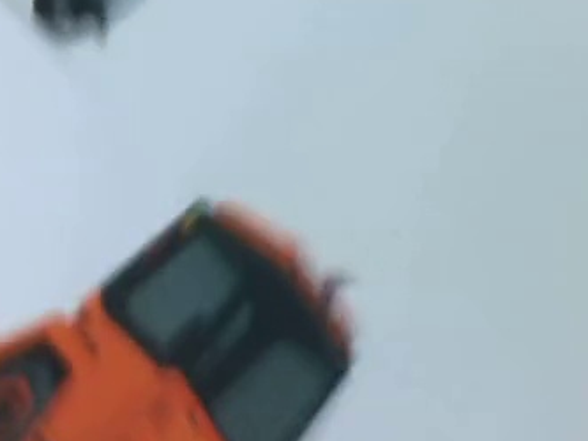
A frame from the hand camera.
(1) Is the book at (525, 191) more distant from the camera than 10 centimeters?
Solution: Yes
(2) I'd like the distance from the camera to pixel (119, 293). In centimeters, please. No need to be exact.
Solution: 22 centimeters
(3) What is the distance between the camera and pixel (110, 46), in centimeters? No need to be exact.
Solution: 23 centimeters
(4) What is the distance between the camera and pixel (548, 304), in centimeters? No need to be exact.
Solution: 22 centimeters
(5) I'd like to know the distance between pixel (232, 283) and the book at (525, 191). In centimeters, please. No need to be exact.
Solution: 6 centimeters
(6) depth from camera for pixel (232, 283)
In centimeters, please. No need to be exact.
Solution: 22 centimeters
